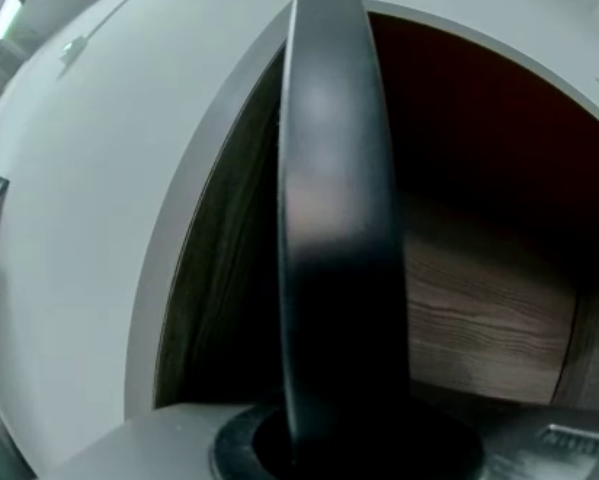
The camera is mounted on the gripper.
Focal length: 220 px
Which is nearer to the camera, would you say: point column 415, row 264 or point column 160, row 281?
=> Point column 160, row 281
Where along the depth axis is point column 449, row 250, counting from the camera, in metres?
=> 0.157 metres
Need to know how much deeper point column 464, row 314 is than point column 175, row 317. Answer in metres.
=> 0.088 metres
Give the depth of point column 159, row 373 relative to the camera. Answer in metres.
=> 0.050 metres
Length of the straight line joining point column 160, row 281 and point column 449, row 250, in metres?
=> 0.192 metres
